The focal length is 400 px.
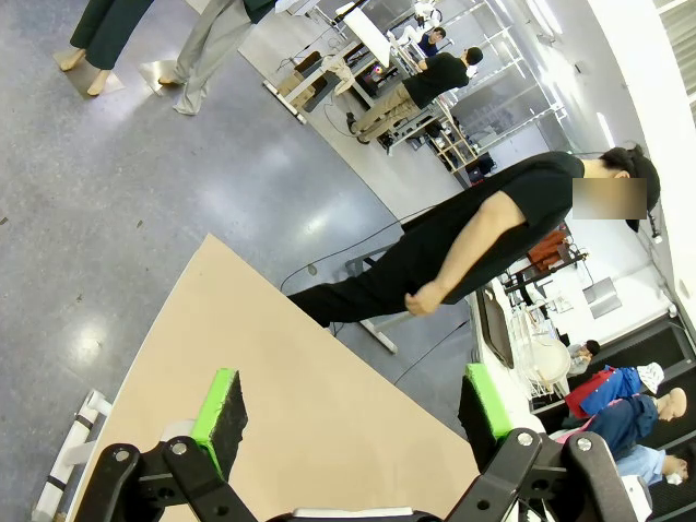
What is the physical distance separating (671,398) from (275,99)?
337.3cm

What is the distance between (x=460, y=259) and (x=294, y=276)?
1295mm

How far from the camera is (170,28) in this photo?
2.201 m

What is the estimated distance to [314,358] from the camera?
688 millimetres

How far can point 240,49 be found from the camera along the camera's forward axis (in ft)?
9.280

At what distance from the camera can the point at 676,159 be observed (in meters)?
2.802

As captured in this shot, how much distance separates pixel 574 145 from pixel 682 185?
2.637 meters

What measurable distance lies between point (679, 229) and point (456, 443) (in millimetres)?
4145

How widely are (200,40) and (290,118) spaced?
1185mm

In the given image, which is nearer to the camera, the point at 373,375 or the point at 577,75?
the point at 373,375

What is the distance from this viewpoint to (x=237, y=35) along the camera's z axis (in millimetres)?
1697

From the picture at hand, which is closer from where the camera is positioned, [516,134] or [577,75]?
[577,75]

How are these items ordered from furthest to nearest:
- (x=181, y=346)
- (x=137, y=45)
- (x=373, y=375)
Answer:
(x=137, y=45) > (x=373, y=375) > (x=181, y=346)

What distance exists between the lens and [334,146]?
3337mm

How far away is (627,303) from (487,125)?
10.629ft

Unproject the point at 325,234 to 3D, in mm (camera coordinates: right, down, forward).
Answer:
(-150, -175, 2586)

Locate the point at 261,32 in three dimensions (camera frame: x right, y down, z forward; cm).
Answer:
(-81.9, -218.5, 328.6)

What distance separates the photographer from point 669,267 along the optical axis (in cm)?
391.1

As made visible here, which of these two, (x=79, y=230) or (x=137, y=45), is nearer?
(x=79, y=230)

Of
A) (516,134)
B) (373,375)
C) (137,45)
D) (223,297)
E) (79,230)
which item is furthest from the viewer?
(516,134)

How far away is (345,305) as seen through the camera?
4.297ft

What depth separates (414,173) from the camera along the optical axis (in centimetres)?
490.6

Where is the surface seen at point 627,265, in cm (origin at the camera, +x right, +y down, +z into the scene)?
(398.8, 5.5, 467.1)
